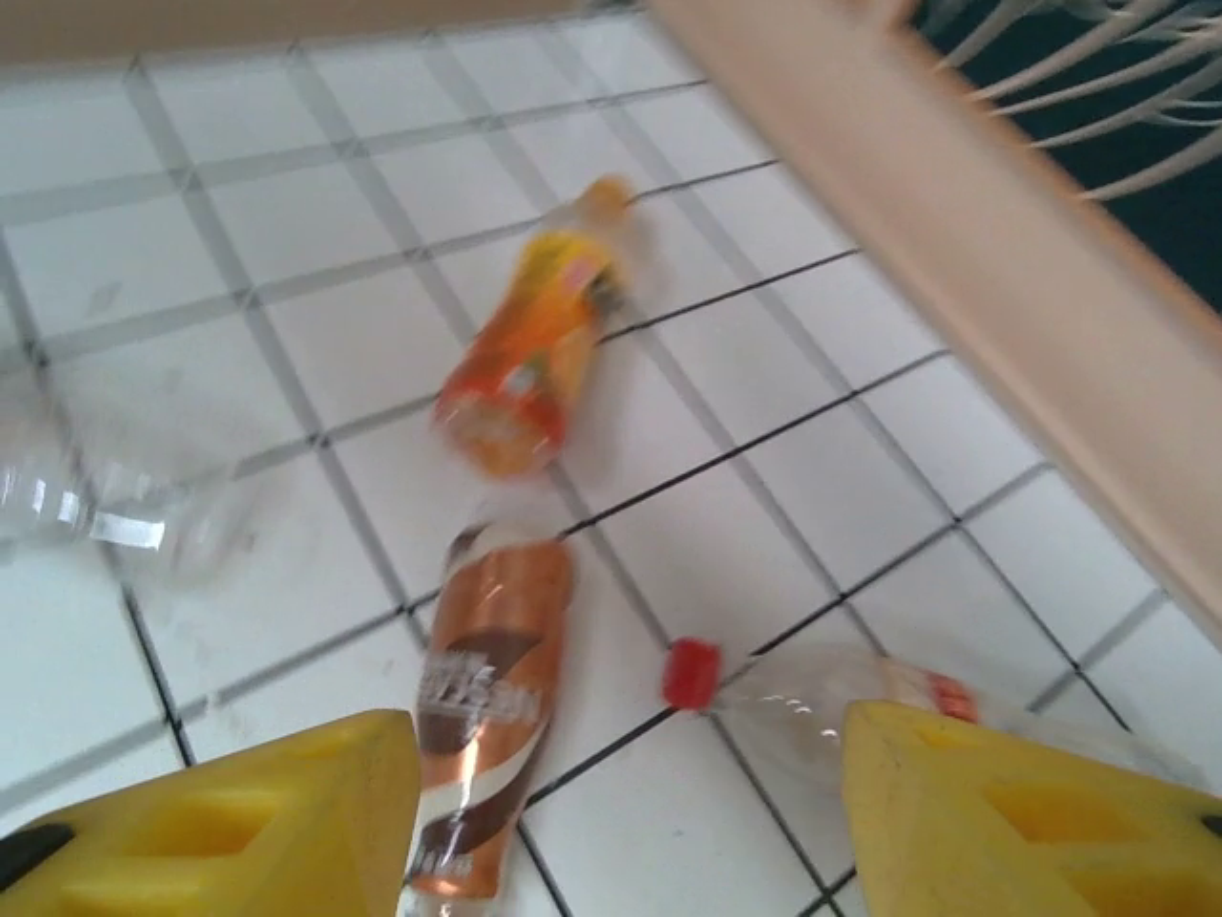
* **the red cap at pixel (694, 663) z-depth (centimetres):** 32
